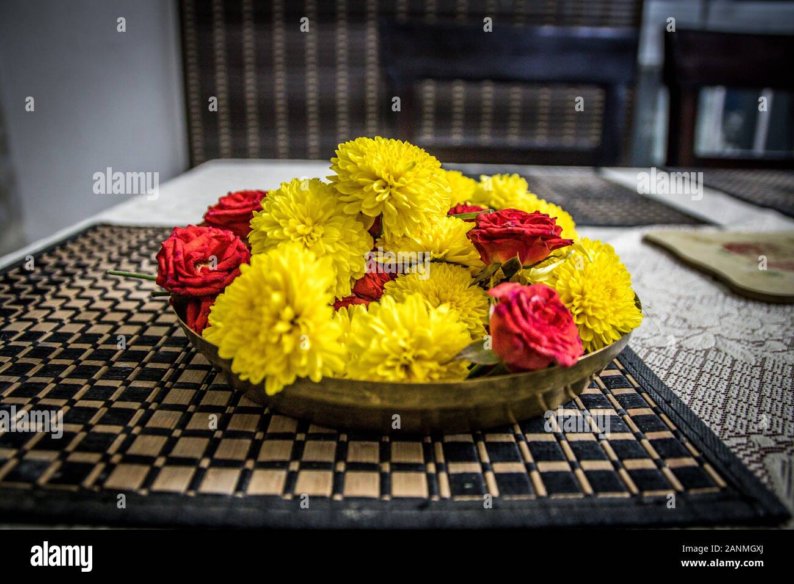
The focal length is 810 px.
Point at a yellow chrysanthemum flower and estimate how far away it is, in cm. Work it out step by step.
Pixel: (278, 319)
Endpoints: (267, 393), (290, 243)
Apparent size = √((290 - 267)² + (393 - 243)²) = 152 px
Actual size ≈ 6.7 cm
Distance from the camera = focal length · actual size / apparent size = 810 · 6.7 / 152 = 35.7 cm
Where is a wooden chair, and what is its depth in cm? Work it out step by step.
Pixel: (516, 68)
Endpoints: (385, 65), (628, 96)
Apparent size = √((628 - 385)² + (96 - 65)²) = 245 px
Actual size ≈ 40.4 cm
Distance from the camera = focal length · actual size / apparent size = 810 · 40.4 / 245 = 133.6 cm
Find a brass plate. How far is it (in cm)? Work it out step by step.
Pixel: (422, 396)
Endpoints: (232, 386), (626, 345)
Apparent size = √((626 - 232)² + (386 - 345)²) = 396 px
Actual size ≈ 18.6 cm
Distance from the camera = focal length · actual size / apparent size = 810 · 18.6 / 396 = 38.0 cm
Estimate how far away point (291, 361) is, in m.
0.36
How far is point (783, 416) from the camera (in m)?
0.44
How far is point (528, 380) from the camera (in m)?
0.38
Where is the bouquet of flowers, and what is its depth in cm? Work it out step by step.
Pixel: (394, 275)
Endpoints: (160, 267), (629, 283)
Apparent size = √((629 - 160)² + (283 - 267)²) = 469 px
Actual size ≈ 23.6 cm
Distance from the camera = focal length · actual size / apparent size = 810 · 23.6 / 469 = 40.8 cm
